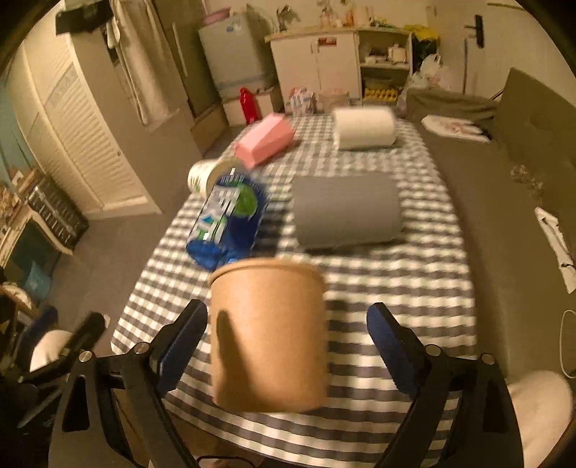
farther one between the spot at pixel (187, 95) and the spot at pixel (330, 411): The spot at pixel (187, 95).
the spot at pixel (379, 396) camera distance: 0.130 m.
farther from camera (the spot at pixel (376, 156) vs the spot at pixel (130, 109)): The spot at pixel (130, 109).
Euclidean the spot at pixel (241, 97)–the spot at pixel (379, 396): 2.011 m.
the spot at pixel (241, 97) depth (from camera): 1.562 m.
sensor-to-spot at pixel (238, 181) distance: 0.221 m.
